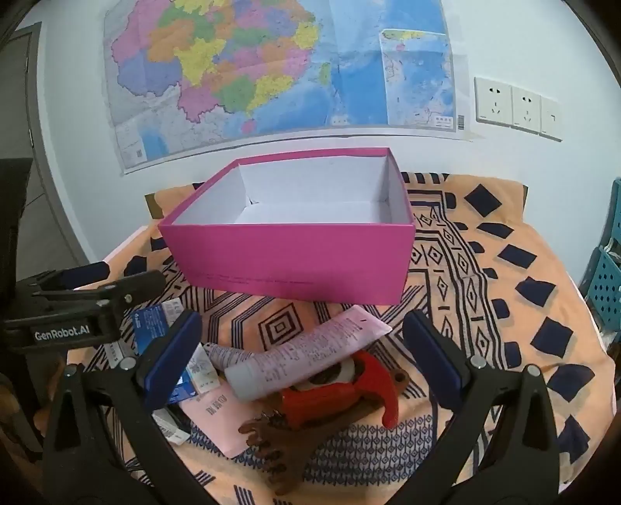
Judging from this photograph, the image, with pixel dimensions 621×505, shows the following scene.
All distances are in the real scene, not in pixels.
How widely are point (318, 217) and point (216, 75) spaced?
37.1 centimetres

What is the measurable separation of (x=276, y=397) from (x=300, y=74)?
47.8 cm

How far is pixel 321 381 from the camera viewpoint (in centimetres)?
17.8

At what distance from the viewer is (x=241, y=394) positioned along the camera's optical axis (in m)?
0.15

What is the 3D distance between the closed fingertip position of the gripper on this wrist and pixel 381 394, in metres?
0.09

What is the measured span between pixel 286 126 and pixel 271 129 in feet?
0.10

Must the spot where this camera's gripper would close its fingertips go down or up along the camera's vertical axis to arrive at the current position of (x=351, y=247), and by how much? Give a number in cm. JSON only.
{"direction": "up", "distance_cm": 3.4}

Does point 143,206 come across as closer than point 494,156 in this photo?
No

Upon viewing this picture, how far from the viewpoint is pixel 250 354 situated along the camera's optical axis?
20.5 cm

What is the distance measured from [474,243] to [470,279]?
10.3cm

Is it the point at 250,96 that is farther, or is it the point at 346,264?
the point at 250,96

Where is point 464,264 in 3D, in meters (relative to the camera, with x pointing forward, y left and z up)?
(0.272, -0.226, -0.028)

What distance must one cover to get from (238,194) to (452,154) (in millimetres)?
426

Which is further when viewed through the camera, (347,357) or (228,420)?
(347,357)

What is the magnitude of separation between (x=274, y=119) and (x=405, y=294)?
1.267ft

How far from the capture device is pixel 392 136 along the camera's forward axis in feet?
1.25

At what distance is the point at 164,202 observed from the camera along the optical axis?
569mm

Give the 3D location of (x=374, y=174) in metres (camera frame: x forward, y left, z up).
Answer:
(0.394, -0.129, 0.123)

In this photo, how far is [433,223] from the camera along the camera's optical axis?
14.38 inches

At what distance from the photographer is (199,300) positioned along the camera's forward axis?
0.965 feet

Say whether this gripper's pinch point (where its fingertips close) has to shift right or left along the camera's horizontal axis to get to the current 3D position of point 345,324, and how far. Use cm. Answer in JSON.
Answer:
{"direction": "right", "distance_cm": 3.9}

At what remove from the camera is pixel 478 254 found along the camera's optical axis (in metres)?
0.28

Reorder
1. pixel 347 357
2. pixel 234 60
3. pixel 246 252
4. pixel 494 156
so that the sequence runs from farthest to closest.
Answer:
pixel 234 60
pixel 494 156
pixel 246 252
pixel 347 357

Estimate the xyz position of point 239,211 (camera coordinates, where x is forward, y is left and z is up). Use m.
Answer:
(0.463, 0.123, 0.064)

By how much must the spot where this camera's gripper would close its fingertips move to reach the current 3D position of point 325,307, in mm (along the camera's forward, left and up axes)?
(133, -26, -35)

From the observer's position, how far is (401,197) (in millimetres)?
256

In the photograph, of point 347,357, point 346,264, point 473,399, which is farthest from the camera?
point 346,264
